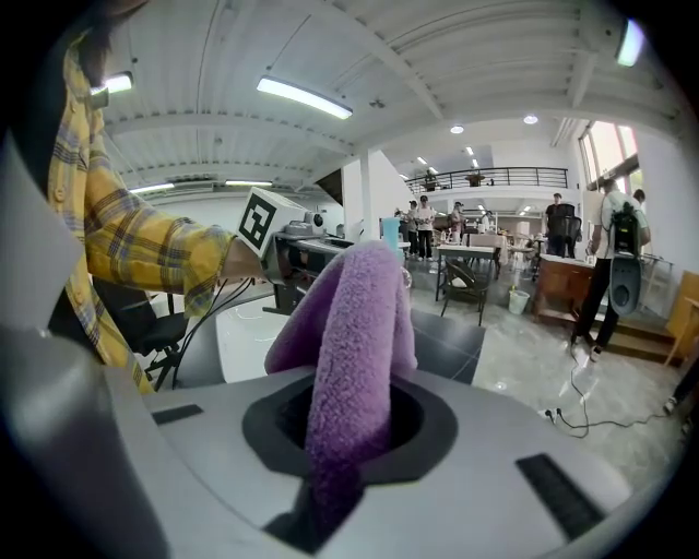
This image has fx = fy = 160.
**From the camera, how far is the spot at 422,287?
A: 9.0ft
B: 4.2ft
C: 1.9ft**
A: 9.0ft

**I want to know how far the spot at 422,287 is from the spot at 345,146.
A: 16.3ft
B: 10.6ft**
B: 10.6ft

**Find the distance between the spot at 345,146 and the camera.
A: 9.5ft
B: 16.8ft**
A: 9.5ft

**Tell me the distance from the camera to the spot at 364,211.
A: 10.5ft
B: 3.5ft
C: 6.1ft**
A: 10.5ft

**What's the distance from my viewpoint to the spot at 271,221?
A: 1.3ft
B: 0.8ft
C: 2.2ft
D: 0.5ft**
D: 0.5ft

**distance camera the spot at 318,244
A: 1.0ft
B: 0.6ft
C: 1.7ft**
B: 0.6ft

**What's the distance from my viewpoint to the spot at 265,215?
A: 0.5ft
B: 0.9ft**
A: 0.5ft

